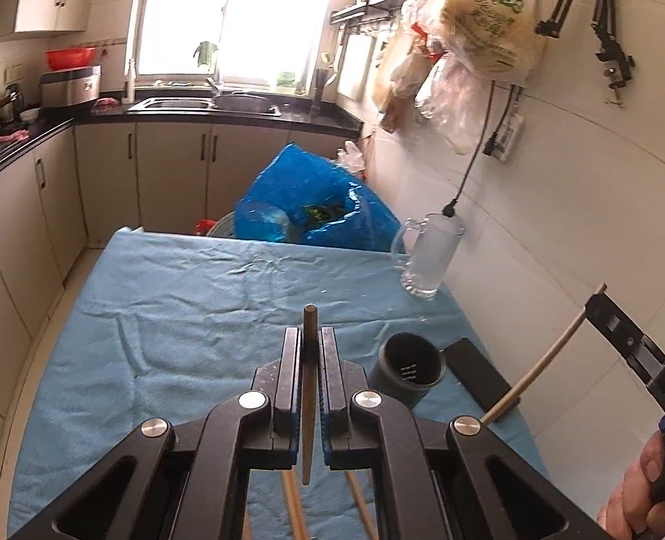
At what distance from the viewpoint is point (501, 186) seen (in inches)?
25.33

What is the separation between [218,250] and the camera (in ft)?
1.914

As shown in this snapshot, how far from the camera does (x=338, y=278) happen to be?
607 millimetres

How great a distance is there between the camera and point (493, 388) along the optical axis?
0.450m

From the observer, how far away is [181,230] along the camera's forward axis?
5.073 ft

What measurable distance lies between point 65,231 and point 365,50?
1737 mm

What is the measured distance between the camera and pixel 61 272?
1125mm

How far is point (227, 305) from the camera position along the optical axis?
48.1 cm

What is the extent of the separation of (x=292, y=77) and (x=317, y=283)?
66.86 inches

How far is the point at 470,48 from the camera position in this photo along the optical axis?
475 mm

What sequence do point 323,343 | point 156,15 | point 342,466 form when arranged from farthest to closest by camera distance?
point 156,15 > point 323,343 > point 342,466

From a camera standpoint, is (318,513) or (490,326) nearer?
(318,513)

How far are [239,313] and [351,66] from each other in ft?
5.008

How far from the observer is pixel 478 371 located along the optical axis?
1.565 ft

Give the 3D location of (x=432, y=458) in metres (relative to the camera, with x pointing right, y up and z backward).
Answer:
(0.025, -0.046, -0.065)

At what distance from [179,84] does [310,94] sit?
0.834 metres

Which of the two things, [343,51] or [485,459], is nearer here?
[485,459]

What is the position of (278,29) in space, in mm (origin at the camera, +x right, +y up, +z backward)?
(-303, 1475, -1524)

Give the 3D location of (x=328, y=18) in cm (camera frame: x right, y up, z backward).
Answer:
(0.4, 149.7, -146.5)

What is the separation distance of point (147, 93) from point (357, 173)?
1380 millimetres

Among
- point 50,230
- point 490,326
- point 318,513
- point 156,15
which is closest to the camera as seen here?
point 318,513

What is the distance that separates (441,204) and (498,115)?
0.320 m

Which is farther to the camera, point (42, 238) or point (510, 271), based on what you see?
point (42, 238)
